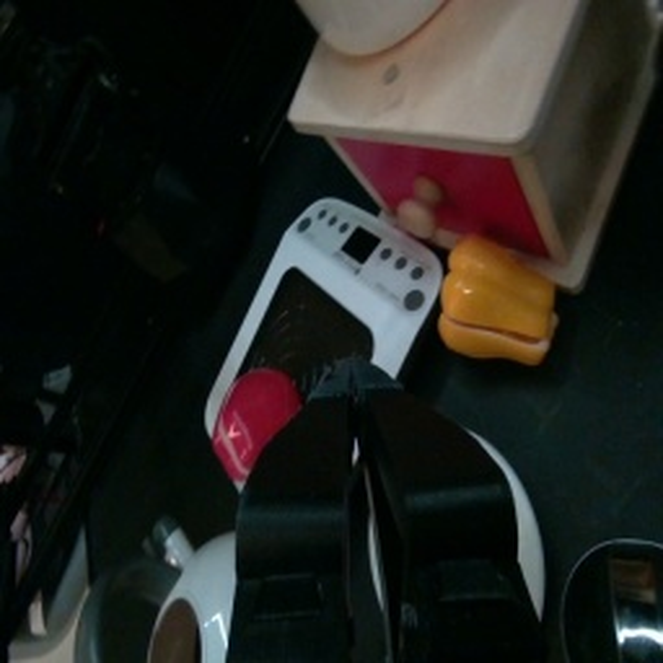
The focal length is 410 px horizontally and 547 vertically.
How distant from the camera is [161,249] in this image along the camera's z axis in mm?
440

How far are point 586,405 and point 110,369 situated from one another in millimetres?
555

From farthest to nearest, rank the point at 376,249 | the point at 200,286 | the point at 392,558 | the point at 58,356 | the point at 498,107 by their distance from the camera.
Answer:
the point at 58,356
the point at 200,286
the point at 376,249
the point at 498,107
the point at 392,558

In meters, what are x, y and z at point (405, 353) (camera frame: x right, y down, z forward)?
(0.045, 0.009, 0.250)

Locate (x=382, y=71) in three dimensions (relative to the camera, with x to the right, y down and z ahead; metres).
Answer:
(0.027, -0.103, 0.213)

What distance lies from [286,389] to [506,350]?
0.14 metres

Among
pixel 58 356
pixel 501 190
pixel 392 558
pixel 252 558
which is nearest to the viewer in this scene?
pixel 252 558

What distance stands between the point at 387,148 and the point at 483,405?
0.410ft

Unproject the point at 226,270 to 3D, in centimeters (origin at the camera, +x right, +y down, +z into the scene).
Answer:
(-11.7, -5.2, 45.5)

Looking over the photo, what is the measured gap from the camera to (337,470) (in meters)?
0.08

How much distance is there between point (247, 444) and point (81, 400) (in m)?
0.46

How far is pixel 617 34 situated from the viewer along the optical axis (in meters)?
0.20

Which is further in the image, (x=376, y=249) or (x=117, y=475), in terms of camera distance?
(x=117, y=475)

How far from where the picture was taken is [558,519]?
0.653ft

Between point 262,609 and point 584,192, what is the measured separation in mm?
223

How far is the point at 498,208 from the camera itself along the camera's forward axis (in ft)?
0.70

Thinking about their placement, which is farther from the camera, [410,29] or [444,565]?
[410,29]

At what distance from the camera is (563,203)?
197mm

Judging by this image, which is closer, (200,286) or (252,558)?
(252,558)

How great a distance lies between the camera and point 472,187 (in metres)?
0.21

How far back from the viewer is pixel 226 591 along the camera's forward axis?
0.791 ft

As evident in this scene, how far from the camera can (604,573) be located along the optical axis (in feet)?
0.51

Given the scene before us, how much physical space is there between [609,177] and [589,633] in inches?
6.84
